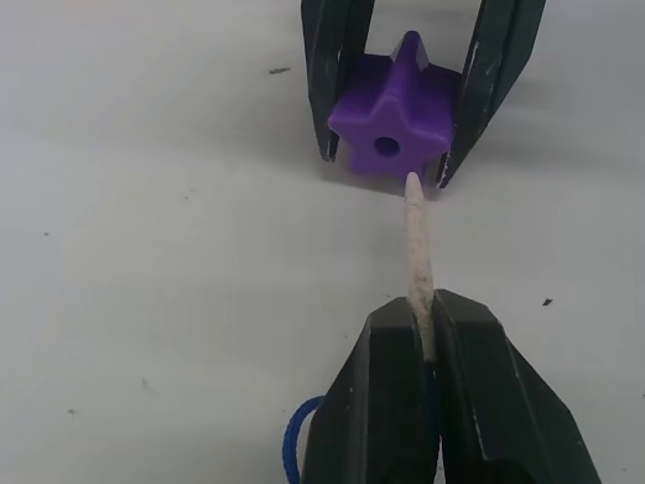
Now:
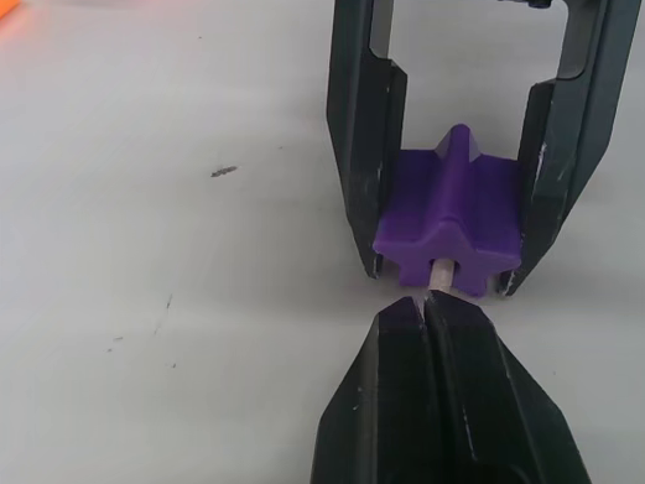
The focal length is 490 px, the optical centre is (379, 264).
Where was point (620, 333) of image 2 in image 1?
[592, 214]
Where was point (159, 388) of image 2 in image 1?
[209, 224]
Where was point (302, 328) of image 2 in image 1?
[327, 189]
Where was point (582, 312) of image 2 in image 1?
[562, 195]
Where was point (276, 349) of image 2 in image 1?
[305, 203]
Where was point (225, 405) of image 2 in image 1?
[262, 240]
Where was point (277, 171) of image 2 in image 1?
hidden
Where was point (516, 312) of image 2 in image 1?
[507, 191]
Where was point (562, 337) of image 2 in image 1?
[543, 212]
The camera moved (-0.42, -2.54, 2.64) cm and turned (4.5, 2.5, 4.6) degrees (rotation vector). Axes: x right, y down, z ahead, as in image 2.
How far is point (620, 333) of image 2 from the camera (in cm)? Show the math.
Same point in image 1: (592, 214)
Lens distortion: small
With the camera's turn undone = (592, 214) rotated by (-4.5, -2.5, -4.6) degrees = (563, 238)
Disparity in y = 238 - 333 = -95 px
Pixels from centre = 238 - 264 = -26 px
Depth = (focal length * move down - pixels from centre * move ahead) / disparity = (490 * (-2.54) - (-26) * 2.64) / (-95) = (-1244.6 - (-68.64)) / (-95) = -1175.96 / (-95) = 12.4 cm
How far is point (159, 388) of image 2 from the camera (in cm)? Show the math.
Same point in image 1: (209, 224)
Lens distortion: small
With the camera's turn undone = (209, 224) rotated by (-4.5, -2.5, -4.6) degrees = (184, 277)
Disparity in y = 277 - 388 = -111 px
Pixels from centre = 277 - 264 = 13 px
Depth = (focal length * move down - pixels from centre * move ahead) / disparity = (490 * (-2.54) - 13 * 2.64) / (-111) = (-1244.6 - 34.32) / (-111) = -1278.92 / (-111) = 11.5 cm
